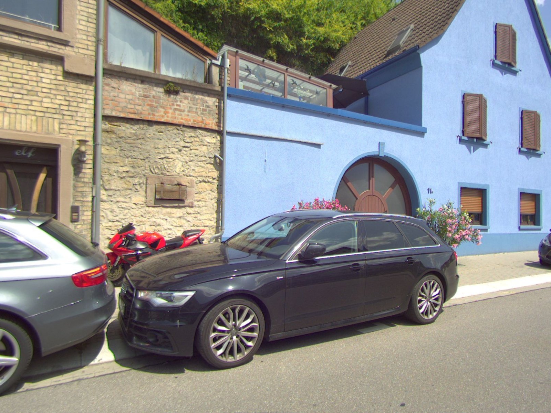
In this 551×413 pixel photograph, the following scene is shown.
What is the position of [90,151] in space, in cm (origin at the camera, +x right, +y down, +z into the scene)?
(-346, -99, 625)

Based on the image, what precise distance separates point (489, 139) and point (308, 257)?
1203cm

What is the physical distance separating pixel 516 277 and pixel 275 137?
6324 millimetres

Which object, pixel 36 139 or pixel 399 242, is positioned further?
pixel 36 139

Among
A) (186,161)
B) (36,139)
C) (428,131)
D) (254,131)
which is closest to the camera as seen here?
(36,139)

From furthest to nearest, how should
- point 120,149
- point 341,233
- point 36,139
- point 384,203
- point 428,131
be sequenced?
point 384,203 → point 428,131 → point 120,149 → point 36,139 → point 341,233

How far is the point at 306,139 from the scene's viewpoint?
28.4 ft

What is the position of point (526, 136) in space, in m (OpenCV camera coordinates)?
(9.88, -2.66, 13.67)

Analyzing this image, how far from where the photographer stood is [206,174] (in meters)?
7.33

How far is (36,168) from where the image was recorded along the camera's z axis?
220 inches

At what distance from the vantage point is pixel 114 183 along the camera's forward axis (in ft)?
21.4

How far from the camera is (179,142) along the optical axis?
702 cm

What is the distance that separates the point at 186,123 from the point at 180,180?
46.9 inches

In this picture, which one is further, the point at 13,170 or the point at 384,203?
the point at 384,203

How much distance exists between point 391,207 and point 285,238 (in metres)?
7.44

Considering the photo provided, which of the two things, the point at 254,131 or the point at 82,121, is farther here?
the point at 254,131

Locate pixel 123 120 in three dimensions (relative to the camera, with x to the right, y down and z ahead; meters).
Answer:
(-2.95, -1.60, 6.51)

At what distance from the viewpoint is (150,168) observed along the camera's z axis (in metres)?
6.77

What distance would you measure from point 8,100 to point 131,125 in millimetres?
1924

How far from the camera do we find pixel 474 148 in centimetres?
1222

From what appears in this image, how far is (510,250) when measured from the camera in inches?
500

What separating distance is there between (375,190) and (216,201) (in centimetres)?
525

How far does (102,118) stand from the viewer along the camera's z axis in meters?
6.38
